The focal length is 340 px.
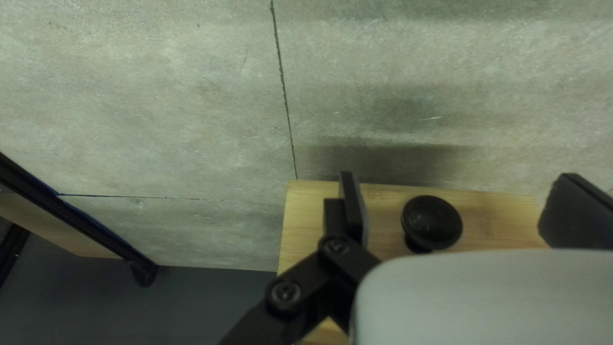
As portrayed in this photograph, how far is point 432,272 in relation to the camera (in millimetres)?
77

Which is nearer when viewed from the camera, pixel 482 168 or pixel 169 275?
pixel 482 168

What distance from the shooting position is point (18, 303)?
69.4cm

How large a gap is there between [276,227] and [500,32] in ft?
1.16

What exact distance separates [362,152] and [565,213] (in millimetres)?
183

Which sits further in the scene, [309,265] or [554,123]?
[554,123]

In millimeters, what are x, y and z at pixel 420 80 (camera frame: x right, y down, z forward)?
(77, -63, 231)

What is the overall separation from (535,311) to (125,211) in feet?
1.62

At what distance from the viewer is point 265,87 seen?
24.7 cm

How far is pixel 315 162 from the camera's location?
32.7 centimetres

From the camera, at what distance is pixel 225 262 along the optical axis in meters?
0.64

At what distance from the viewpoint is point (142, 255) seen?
2.069ft

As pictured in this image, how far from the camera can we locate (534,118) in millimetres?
255

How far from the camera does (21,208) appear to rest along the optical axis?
1.573 ft

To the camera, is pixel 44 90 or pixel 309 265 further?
pixel 44 90

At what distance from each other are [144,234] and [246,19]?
44.8 cm

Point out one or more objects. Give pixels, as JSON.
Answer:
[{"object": "round black knob", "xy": [431, 222]}]

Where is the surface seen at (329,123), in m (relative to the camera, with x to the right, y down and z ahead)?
(0.019, -0.040, 0.276)
